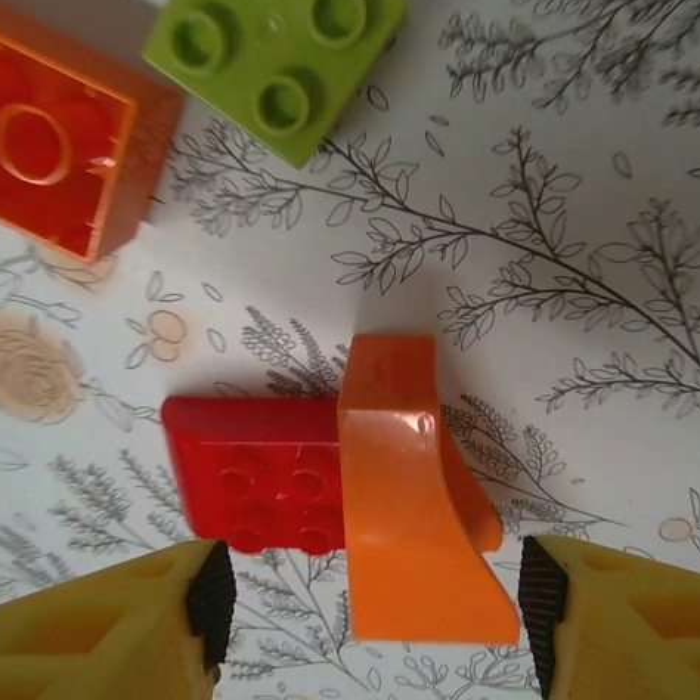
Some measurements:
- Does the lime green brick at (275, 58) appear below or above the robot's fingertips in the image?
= above
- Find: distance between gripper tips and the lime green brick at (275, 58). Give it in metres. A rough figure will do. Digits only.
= 0.08
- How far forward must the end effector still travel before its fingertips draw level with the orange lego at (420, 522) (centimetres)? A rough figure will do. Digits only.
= 2
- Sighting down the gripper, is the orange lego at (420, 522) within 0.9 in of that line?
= yes
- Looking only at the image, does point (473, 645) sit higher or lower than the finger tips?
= lower
